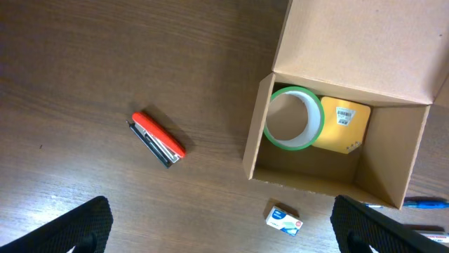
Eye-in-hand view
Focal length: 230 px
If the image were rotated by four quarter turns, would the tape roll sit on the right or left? right
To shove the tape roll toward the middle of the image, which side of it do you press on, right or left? right
